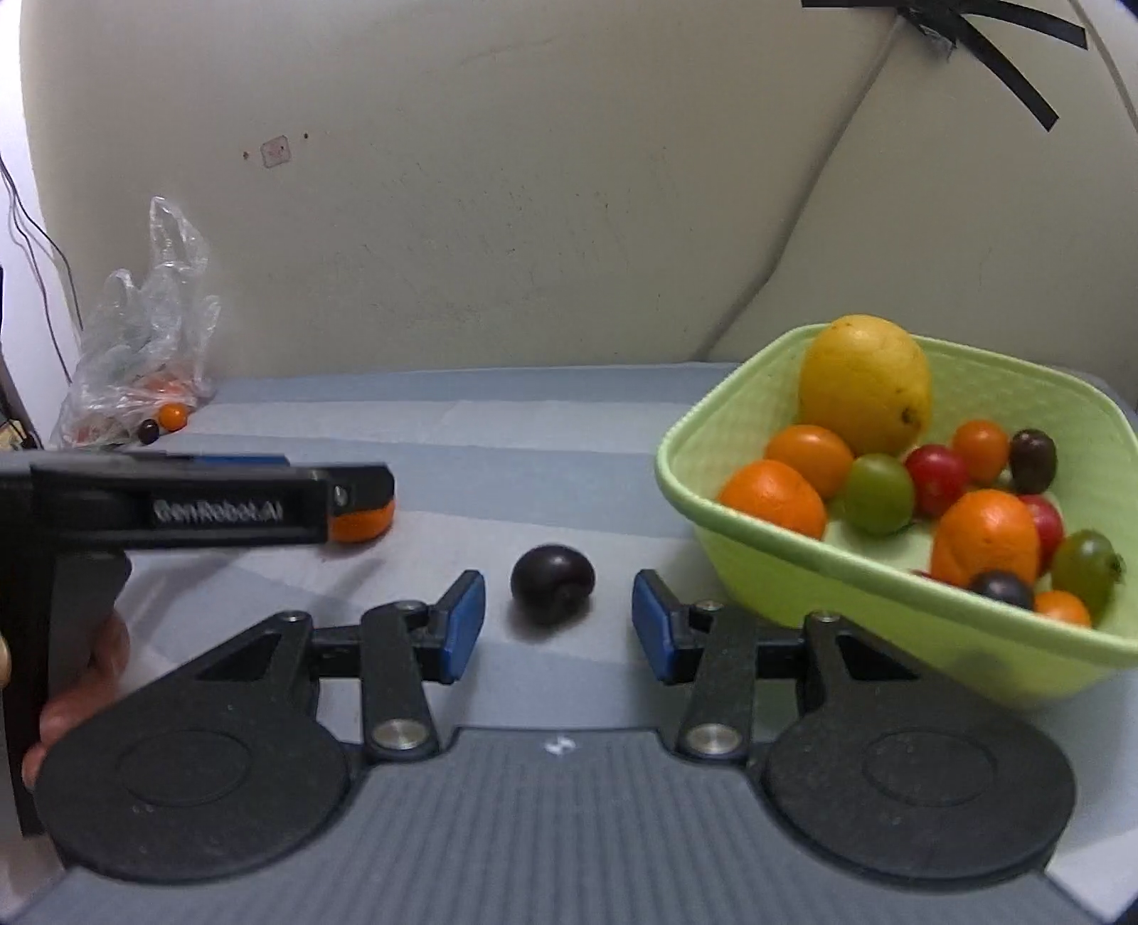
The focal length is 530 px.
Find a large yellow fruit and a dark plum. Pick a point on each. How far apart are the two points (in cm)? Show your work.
Large yellow fruit: at (863, 383), depth ≈ 17.9 cm
Dark plum: at (552, 580), depth ≈ 16.1 cm
Offset in the image plane ≈ 13.7 cm
Depth offset = 17.9 - 16.1 = 1.8 cm
Straight-line distance = √(offset in the image plane² + depth offset²) = √(13.7² + 1.8²) = 13.8 cm
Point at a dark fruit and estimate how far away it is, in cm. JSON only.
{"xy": [149, 430], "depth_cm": 39.8}
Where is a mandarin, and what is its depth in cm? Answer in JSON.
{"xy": [361, 526], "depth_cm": 22.0}
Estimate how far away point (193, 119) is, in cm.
33.8
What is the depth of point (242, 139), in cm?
34.5
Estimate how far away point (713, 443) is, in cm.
17.6
